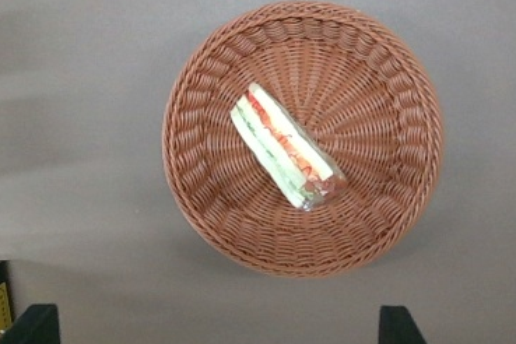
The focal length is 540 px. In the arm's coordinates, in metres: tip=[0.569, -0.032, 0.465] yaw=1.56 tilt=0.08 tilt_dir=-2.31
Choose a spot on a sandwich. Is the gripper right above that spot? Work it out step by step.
Sandwich: pixel (285, 147)
Going straight down, the gripper lands at: (273, 151)
Offset right in the image ≈ 0.012 m
Offset up in the image ≈ 0.004 m
Image right, in the arm's axes = (cos(yaw), sin(yaw)) = (cos(1.56), sin(1.56)) = (0.011, 1.000)
Image up, in the arm's axes = (-sin(yaw), cos(yaw)) = (-1.000, 0.011)
Move = offset right * image right + offset up * image up = 0.012 * (0.011, 1.000) + 0.004 * (-1.000, 0.011) = (-0.004, 0.012) m
Goal = tip + move = (0.569, -0.032) + (-0.004, 0.012) = (0.565, -0.020) m
Length of the move = sqrt((-0.004)^2 + 0.012^2) = 0.013 m
Lined up (within 0.02 m)? 0.013 < 0.02, so yes
